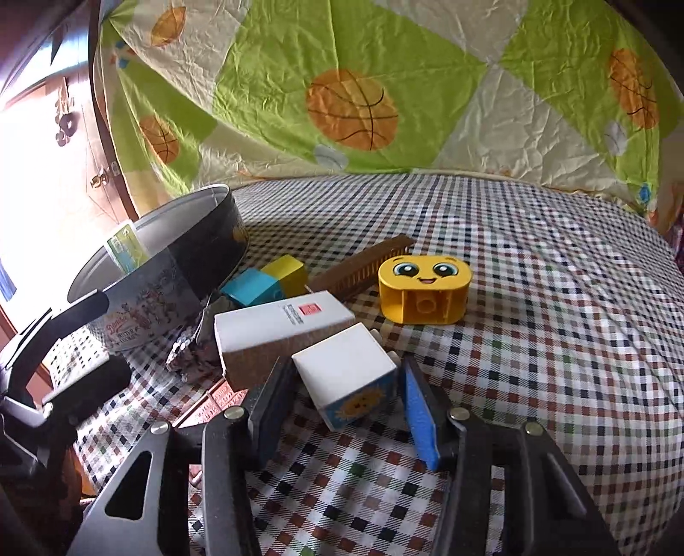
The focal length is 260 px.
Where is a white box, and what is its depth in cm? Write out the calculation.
Pixel: (347, 373)
Endpoints: (310, 394), (388, 355)
Size in pixels = √((388 − 310)² + (394 − 355)²) = 87 px
True size ≈ 3.7 cm
Depth = focal length × true size ÷ size in pixels = 260 × 3.7 ÷ 87 = 11.1 cm
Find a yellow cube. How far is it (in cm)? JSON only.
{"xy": [286, 269], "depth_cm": 20.2}
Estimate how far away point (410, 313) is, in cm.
16.6
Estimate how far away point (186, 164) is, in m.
0.514
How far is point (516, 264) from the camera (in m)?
0.201
